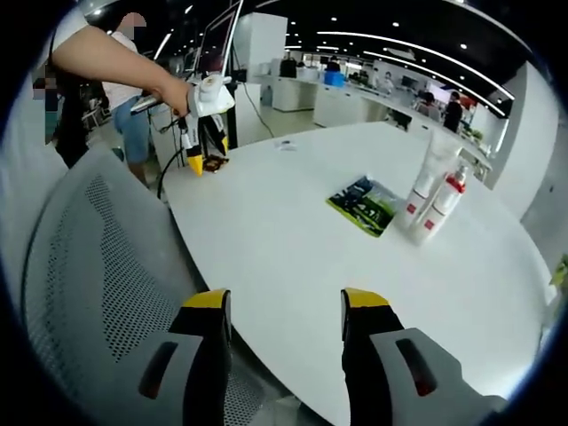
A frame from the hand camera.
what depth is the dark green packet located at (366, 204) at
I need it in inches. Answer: 13.1 in
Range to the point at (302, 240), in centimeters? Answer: 26.9 cm
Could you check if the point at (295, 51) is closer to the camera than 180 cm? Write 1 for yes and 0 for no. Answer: 0
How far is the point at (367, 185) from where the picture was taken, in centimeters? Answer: 38.2 cm
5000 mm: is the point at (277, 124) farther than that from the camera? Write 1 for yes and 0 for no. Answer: 0
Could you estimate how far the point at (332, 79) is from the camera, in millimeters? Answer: 2410 mm
